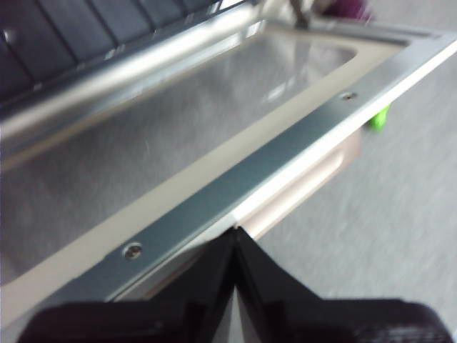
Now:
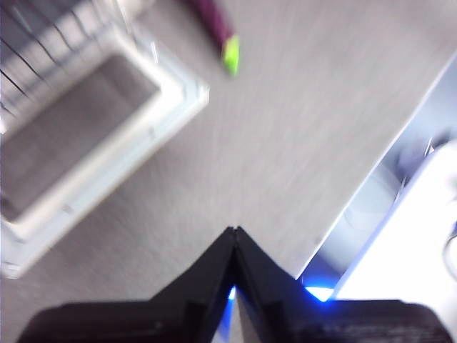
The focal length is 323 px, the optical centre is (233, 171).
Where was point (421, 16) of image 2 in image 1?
out of view
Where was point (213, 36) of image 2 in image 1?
hidden
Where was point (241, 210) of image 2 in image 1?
hidden
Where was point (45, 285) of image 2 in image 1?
out of view
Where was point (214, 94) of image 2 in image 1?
[361, 140]
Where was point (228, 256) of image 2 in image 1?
on the gripper
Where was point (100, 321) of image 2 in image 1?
on the gripper
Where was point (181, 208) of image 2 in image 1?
hidden
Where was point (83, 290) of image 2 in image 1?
out of view
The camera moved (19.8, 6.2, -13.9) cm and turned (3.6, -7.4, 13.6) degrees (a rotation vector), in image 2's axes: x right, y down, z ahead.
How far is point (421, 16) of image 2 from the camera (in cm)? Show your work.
In image 1: out of view, so can't triangulate
Depth by eye ≈ 54.6 cm
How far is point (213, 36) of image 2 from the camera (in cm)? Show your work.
In image 1: hidden, so can't triangulate
Depth by eye ≈ 47.6 cm
